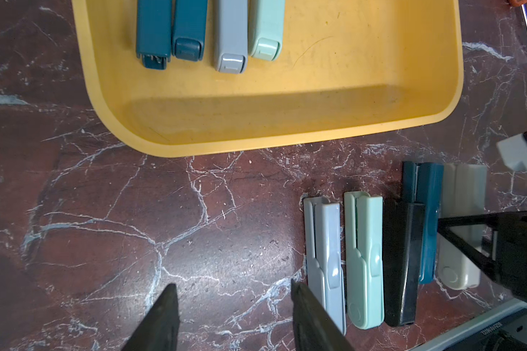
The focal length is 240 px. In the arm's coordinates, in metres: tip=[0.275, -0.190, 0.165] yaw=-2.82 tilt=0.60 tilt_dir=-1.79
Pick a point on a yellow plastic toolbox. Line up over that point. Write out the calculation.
Yellow plastic toolbox: pixel (367, 71)
Where the gripper would land: (184, 217)
Offset right in the image ≈ 0.224 m
Offset up in the image ≈ 0.155 m
Image right, in the arm's axes = (cos(yaw), sin(yaw)) = (cos(-2.82), sin(-2.82)) = (-0.949, -0.316)
Image up, in the arm's axes = (-sin(yaw), cos(yaw)) = (0.316, -0.949)
Move = offset right · image right + offset up · image up = 0.224 · (-0.949, -0.316) + 0.155 · (0.316, -0.949) = (-0.164, -0.218) m
New position = tip + move = (0.275, -0.190) + (-0.164, -0.218) = (0.111, -0.408) m
Distance to move = √((-0.164)² + (-0.218)²) = 0.273 m
Lined up to begin with (within 0.02 m)? 0.273 ≥ 0.02, so no
